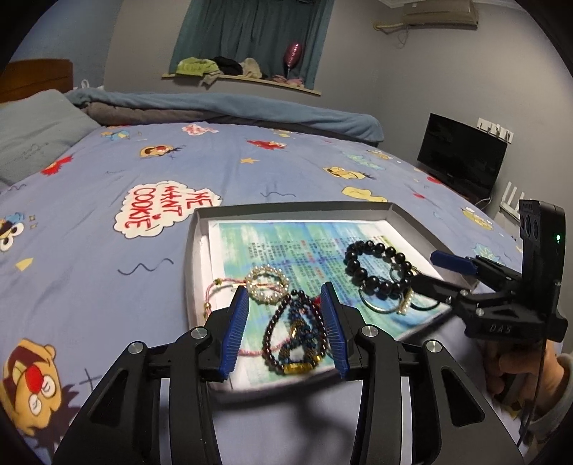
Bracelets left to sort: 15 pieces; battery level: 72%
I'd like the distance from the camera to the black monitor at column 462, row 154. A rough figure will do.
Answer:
Looking through the camera, the black monitor at column 462, row 154 is about 44 in away.
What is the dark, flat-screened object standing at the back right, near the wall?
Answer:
A black monitor or TV
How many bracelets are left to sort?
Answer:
There are 15 bracelets left to sort.
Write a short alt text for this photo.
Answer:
A box of beaded jewellery sits on a blue cartoon-print bed, with black gripper fingers in front of it.
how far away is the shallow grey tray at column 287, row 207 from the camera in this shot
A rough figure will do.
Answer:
The camera is separated from the shallow grey tray at column 287, row 207 by 11 in.
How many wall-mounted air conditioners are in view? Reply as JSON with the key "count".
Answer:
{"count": 1}
